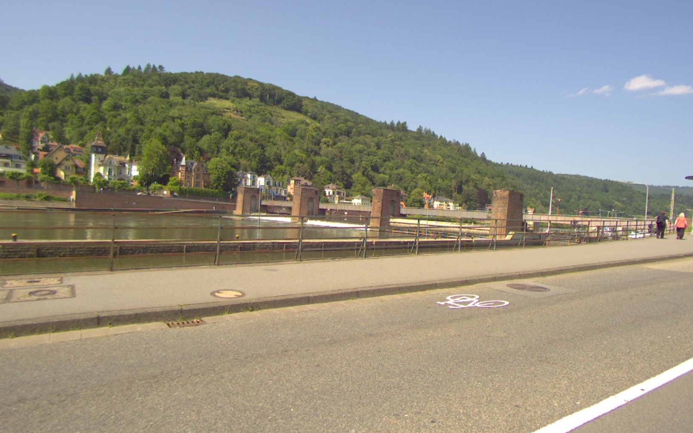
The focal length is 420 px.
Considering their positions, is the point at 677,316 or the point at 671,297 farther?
the point at 671,297

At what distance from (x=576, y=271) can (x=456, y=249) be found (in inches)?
133

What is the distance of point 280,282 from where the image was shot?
24.1 feet

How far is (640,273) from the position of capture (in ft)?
37.6

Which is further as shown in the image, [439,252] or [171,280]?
[439,252]

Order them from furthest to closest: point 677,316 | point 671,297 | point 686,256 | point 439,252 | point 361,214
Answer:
point 686,256, point 439,252, point 361,214, point 671,297, point 677,316

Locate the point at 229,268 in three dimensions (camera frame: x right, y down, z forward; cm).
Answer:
(-234, 99, 821)

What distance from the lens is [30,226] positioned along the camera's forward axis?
6.71m

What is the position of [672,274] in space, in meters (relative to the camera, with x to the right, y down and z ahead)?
(8.45, 1.45, 11.22)

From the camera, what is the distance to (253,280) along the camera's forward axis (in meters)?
7.34

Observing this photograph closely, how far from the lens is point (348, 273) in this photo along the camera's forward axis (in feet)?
27.8

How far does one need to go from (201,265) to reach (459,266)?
596cm

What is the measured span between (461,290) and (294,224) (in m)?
3.96

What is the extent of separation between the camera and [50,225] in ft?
22.6

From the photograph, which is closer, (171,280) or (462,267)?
(171,280)

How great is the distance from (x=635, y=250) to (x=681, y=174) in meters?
22.0

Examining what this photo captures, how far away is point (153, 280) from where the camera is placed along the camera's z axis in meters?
6.81

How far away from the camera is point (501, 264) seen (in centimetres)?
1091

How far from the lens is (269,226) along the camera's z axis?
941cm

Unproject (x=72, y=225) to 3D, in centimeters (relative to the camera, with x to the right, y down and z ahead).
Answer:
(-478, 15, 708)

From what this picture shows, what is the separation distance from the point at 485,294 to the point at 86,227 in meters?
7.34

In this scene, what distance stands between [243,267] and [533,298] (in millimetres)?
5480

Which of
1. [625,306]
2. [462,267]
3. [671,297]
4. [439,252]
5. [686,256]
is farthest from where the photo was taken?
[686,256]
